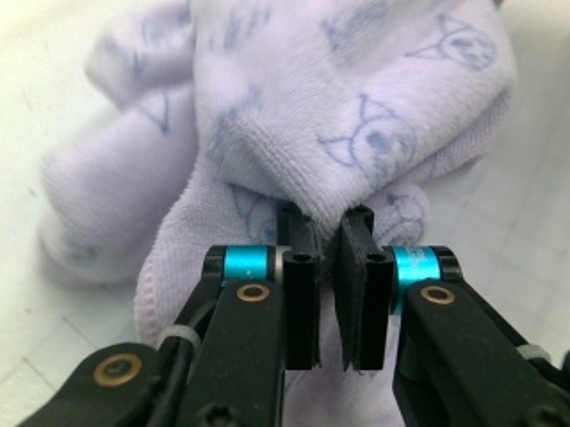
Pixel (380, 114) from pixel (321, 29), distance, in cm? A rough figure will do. About 3 cm
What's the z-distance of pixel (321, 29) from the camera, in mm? About 107 mm
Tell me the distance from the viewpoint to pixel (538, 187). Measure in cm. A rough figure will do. About 20 cm
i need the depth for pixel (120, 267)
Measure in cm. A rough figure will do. About 16 cm
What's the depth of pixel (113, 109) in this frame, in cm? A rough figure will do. About 23 cm
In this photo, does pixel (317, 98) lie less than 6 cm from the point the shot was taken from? No
